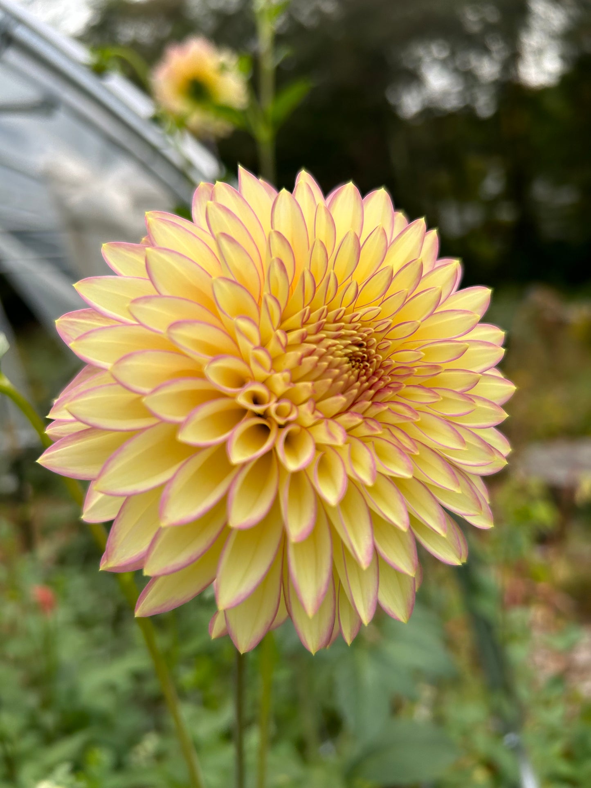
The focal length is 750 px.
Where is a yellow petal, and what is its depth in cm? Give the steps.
Pixel: (247, 560)
Opposite edges: (218, 608), (278, 505)
Apparent span = sqrt((278 - 218)^2 + (608 - 505)^2) = 119 px
Physical span ≈ 3.3 cm
Depth = focal length * physical span / apparent span = 750 * 3.3 / 119 = 20.8 cm
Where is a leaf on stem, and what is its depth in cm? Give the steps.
Pixel: (288, 101)
Opposite edges: (271, 124), (306, 79)
Apparent span = sqrt((306 - 271)^2 + (124 - 79)^2) = 57 px
Physical span ≈ 3.1 cm
Depth = focal length * physical span / apparent span = 750 * 3.1 / 57 = 40.8 cm
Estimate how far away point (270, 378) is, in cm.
23.5
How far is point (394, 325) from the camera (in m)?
0.248
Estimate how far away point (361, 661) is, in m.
0.390
